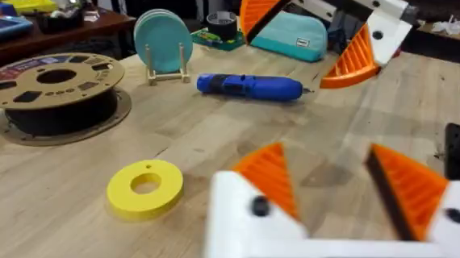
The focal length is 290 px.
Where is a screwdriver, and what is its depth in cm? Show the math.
Pixel: (248, 86)
Edges: (197, 82), (302, 91)
Apparent size = sqrt((302 - 197)**2 + (91 - 82)**2) = 105 px
True size ~ 20.3 cm
Depth = focal length * true size / apparent size = 290 * 20.3 / 105 = 56.1 cm
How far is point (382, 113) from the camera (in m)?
0.569
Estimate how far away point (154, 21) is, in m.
0.589
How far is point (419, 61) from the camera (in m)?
0.811
